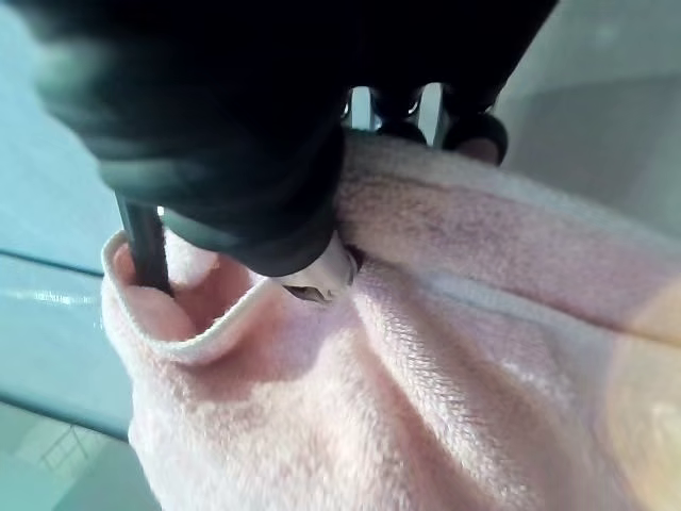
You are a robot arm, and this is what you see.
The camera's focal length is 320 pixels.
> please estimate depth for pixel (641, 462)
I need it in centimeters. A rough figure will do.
13 centimeters, roughly.
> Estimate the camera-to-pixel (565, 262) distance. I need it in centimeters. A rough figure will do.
It's roughly 10 centimeters from the lens.
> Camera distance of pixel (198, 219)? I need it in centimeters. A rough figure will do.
Roughly 6 centimeters.
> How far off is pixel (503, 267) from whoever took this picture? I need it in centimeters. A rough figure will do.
Roughly 10 centimeters from the viewpoint.
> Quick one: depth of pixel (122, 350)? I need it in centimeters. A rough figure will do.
Approximately 9 centimeters.
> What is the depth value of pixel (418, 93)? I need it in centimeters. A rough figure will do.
Depth: 10 centimeters.
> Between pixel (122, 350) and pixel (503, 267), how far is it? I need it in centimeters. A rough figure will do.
They're about 12 centimeters apart.
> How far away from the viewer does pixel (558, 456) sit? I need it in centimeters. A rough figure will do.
Maybe 11 centimeters.
